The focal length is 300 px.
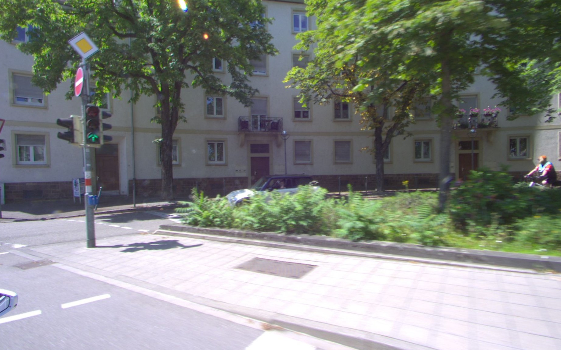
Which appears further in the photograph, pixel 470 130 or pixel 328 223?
pixel 470 130

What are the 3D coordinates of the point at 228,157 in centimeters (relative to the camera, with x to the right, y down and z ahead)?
(-358, -119, 2056)

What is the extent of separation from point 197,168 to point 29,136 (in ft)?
28.8

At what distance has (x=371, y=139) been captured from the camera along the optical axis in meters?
22.3

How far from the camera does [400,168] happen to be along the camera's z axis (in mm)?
22240

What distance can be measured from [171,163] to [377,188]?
1237 cm

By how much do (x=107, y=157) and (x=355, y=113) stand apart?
602 inches

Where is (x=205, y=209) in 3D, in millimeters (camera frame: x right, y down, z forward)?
(-1977, 874, 7872)

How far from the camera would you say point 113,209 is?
13.2m

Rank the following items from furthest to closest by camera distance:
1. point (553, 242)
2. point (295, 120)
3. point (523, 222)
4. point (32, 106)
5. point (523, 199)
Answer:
point (295, 120), point (32, 106), point (523, 222), point (523, 199), point (553, 242)

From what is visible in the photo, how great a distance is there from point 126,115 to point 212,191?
6843 millimetres

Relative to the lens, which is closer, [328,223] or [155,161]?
[328,223]

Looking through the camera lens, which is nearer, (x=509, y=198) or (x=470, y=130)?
(x=509, y=198)

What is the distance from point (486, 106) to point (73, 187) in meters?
27.2

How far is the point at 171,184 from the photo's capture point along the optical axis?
16.0 m

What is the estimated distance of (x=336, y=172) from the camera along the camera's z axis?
22.2 m

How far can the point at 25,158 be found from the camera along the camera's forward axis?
15832 millimetres

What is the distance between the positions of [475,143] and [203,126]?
19.8 m

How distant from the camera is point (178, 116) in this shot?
15946 mm

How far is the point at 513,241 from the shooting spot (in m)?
5.18

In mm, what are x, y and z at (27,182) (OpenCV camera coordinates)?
(-13035, 360, 15562)

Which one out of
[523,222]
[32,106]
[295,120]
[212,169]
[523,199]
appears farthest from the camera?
[295,120]

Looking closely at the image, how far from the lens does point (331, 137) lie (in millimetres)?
22086
